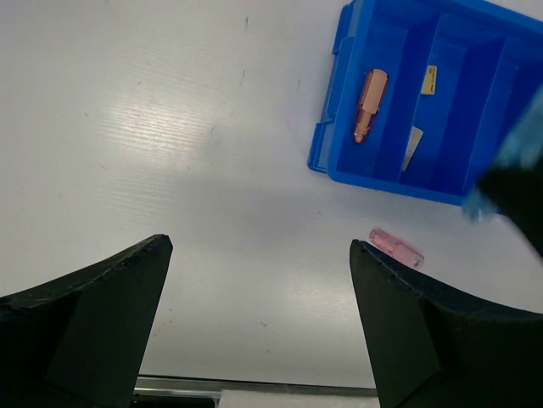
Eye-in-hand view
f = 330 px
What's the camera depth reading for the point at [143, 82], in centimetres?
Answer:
35.1
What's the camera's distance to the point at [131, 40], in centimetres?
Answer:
34.2
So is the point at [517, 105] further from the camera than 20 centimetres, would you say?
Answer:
yes
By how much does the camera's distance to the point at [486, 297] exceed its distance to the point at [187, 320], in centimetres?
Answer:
7.6
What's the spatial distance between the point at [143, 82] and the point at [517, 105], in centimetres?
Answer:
45.1
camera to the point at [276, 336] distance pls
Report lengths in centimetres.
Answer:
43.4
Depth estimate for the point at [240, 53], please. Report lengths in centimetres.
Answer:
36.3
